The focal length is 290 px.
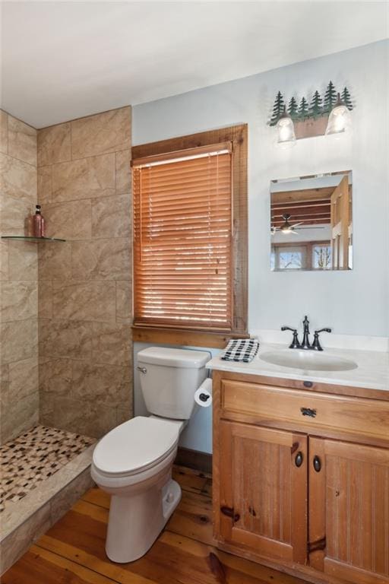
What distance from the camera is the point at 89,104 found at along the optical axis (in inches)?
80.6

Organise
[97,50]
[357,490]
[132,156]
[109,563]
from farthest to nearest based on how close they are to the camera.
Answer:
[132,156], [97,50], [109,563], [357,490]

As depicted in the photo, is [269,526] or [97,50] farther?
[97,50]

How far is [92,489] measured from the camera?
1.79 m

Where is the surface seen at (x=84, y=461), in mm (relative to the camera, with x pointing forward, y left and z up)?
(1884, 723, -1119)

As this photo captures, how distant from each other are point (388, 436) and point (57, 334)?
89.6 inches

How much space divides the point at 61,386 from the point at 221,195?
196 cm

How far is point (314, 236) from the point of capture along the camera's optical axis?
161cm

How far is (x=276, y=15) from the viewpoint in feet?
4.40

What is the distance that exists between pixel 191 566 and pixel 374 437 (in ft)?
3.28

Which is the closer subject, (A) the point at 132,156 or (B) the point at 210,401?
(B) the point at 210,401

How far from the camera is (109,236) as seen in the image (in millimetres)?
2131

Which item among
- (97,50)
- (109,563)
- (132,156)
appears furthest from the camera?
(132,156)

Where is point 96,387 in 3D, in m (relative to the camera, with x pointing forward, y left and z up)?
(2.21, 0.76, -0.74)

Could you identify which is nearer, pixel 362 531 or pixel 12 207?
pixel 362 531

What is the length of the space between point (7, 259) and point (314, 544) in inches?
100

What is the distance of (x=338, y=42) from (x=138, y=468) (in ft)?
7.53

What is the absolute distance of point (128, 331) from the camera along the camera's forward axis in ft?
6.85

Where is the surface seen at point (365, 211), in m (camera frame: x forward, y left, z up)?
(1.51, -0.90, 0.42)

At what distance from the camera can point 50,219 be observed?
2.38 meters

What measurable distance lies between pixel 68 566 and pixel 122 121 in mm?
2599

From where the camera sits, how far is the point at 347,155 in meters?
1.54

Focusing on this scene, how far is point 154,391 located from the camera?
172 centimetres
